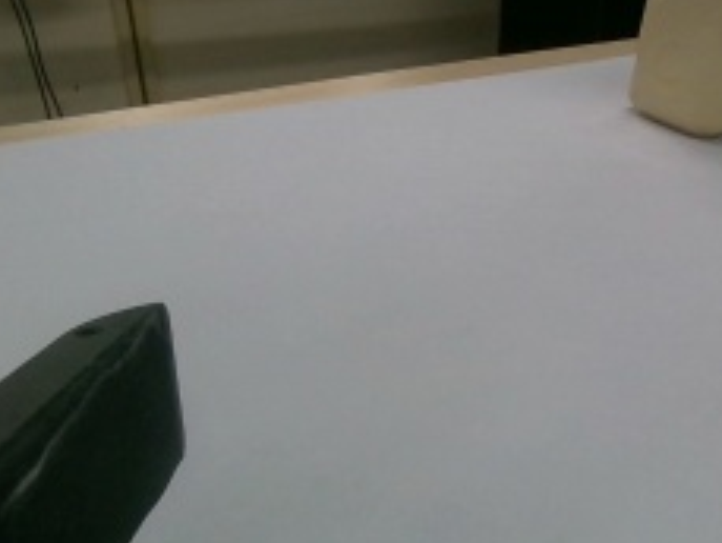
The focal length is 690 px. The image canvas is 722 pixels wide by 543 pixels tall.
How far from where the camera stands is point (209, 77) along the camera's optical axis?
1.587 m

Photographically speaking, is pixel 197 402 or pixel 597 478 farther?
pixel 197 402

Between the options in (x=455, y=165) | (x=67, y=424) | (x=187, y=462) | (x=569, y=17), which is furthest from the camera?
(x=569, y=17)

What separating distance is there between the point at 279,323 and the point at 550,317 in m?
0.108

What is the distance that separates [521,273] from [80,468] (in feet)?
0.827

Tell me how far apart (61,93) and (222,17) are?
37.0cm

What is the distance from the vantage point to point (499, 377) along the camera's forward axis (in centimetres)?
24.3

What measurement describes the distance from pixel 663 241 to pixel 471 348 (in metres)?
0.136

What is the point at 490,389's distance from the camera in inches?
9.34

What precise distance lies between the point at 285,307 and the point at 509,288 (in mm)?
95

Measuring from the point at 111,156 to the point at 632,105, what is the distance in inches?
14.09

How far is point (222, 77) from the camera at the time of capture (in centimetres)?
160.4

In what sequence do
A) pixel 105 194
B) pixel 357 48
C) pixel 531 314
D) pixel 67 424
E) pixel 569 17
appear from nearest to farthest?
pixel 67 424, pixel 531 314, pixel 105 194, pixel 569 17, pixel 357 48

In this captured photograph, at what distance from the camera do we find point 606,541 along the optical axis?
18.4 cm

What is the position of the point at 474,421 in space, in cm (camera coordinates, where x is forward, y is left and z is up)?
(22.5, -3.8, -5.0)

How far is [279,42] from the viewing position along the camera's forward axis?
1.625 metres

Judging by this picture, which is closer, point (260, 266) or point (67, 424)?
point (67, 424)

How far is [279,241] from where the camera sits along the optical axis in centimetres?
32.3

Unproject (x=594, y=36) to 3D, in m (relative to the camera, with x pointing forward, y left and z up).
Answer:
(1.465, -0.513, 0.516)

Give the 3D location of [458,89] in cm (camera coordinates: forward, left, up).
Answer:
(51.8, -7.5, 13.8)

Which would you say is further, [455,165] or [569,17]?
[569,17]

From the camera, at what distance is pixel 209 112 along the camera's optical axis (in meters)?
0.524

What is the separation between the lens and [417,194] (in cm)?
36.5
